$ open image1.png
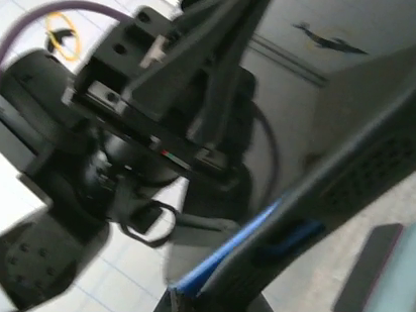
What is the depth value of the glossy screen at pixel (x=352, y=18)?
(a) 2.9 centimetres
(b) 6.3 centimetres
b
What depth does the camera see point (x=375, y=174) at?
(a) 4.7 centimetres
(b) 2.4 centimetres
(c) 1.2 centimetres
a
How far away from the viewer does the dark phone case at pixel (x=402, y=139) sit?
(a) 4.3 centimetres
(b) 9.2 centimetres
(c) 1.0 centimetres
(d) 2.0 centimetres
a
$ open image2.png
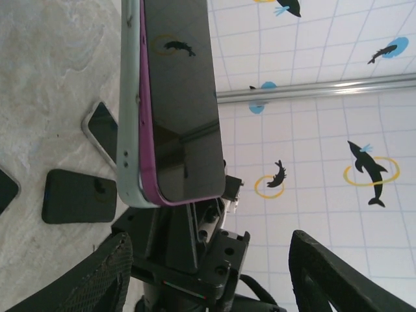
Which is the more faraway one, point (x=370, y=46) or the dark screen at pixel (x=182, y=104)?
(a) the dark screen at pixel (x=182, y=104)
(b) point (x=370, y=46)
b
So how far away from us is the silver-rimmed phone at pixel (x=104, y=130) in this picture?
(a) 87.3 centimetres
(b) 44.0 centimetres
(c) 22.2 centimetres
b
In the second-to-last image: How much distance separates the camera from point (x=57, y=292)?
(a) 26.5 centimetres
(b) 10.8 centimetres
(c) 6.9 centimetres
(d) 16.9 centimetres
a
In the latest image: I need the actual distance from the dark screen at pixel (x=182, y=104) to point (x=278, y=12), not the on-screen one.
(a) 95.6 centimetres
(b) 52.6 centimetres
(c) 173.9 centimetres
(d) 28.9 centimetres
b
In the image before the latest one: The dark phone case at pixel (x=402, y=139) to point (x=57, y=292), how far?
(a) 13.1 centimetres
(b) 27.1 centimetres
b
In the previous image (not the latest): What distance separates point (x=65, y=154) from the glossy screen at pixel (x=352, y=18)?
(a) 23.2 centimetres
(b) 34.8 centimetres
a
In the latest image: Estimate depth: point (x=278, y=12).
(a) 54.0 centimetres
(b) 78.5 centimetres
a
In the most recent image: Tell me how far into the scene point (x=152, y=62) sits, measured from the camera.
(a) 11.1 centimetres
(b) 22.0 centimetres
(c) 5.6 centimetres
a
